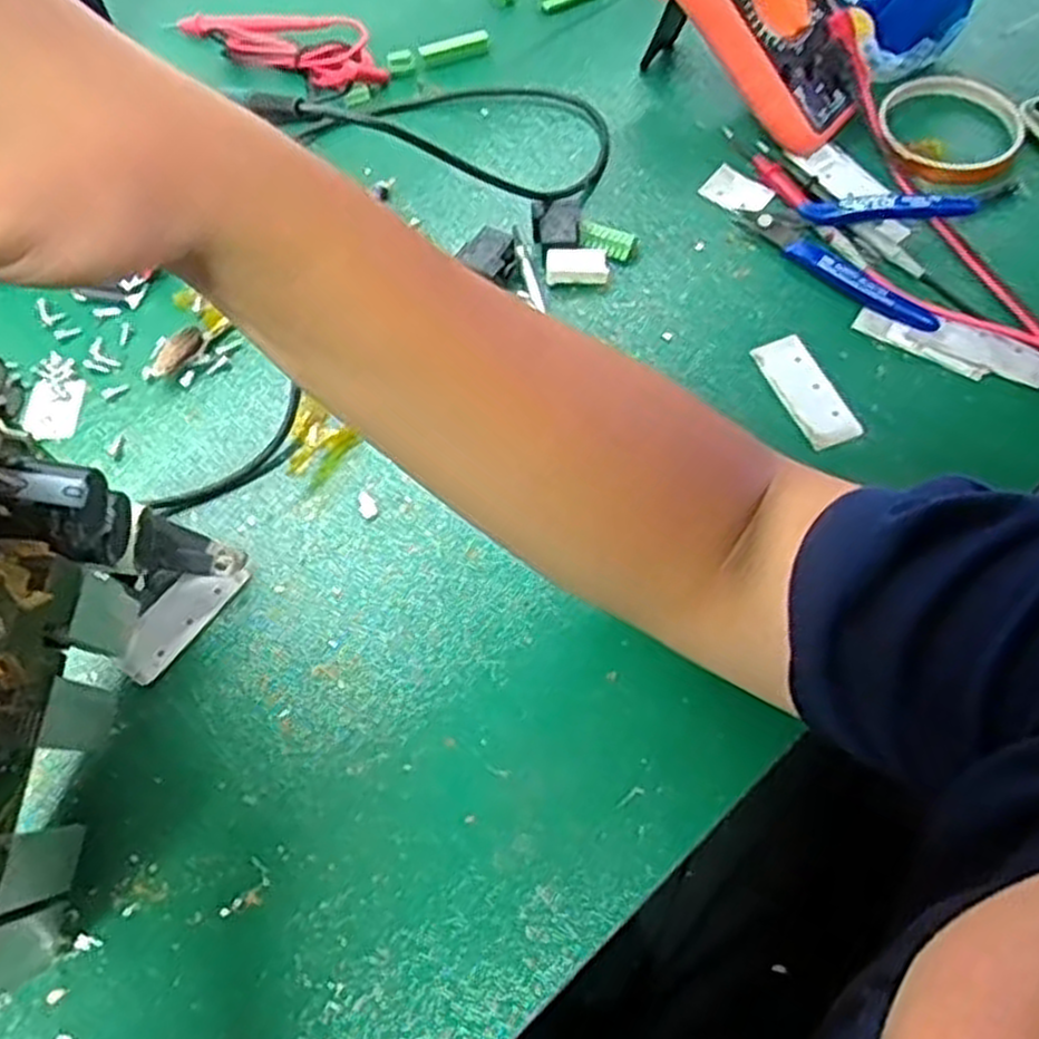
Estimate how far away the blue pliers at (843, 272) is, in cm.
48.8
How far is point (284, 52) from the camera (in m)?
0.598
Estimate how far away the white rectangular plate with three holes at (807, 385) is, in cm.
46.1
